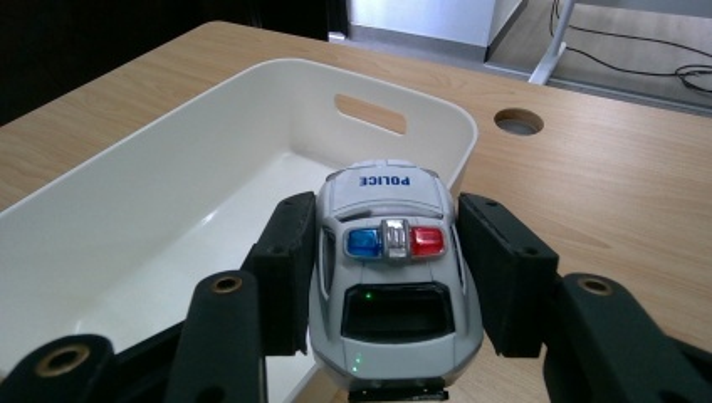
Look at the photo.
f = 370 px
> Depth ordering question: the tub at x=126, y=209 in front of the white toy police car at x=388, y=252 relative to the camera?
no
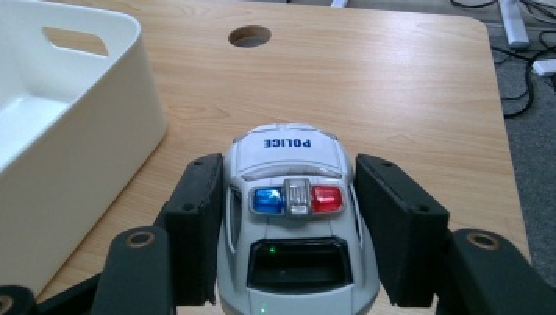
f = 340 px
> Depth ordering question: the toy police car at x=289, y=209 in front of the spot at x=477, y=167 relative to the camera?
yes
